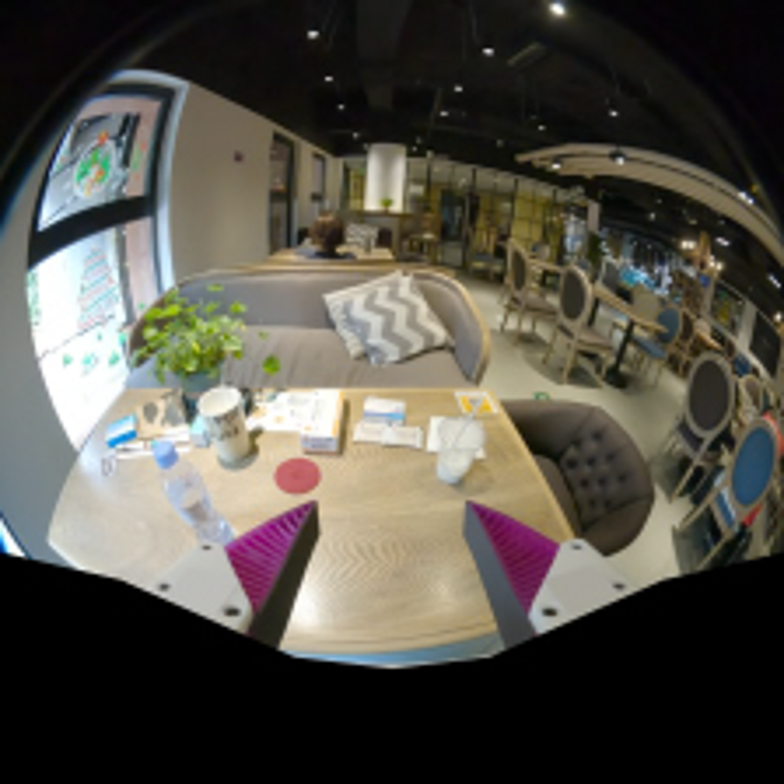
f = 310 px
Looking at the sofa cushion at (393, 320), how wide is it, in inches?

13.9 in

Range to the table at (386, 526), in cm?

47.8 cm

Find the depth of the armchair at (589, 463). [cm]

84.1 cm

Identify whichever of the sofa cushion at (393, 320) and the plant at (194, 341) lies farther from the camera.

the sofa cushion

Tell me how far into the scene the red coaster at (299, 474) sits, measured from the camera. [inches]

21.8 in

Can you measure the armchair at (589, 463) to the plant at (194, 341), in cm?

117.6 cm

